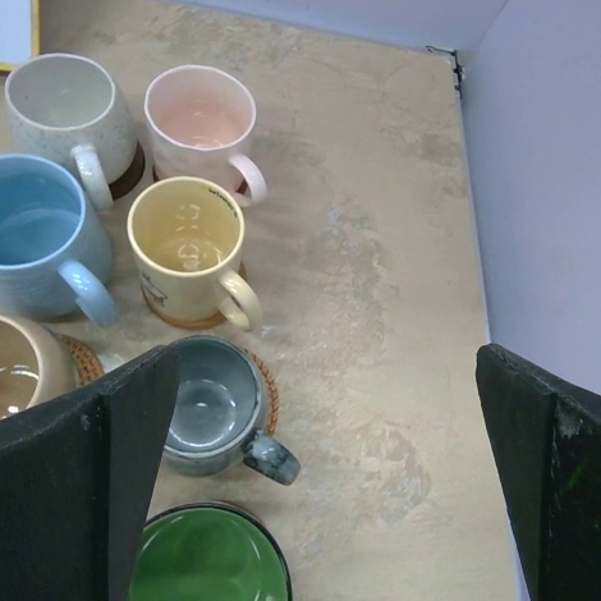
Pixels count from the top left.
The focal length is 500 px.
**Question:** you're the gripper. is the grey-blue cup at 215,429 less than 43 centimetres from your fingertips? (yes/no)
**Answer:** yes

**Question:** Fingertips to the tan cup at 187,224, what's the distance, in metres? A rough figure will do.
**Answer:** approx. 0.30 metres

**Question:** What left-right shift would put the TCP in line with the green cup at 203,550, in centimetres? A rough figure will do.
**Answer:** 7 centimetres to the left

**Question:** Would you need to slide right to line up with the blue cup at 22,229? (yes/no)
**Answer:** no

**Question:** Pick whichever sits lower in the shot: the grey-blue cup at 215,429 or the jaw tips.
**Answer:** the grey-blue cup at 215,429

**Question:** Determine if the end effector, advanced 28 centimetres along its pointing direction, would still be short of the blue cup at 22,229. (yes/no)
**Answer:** no

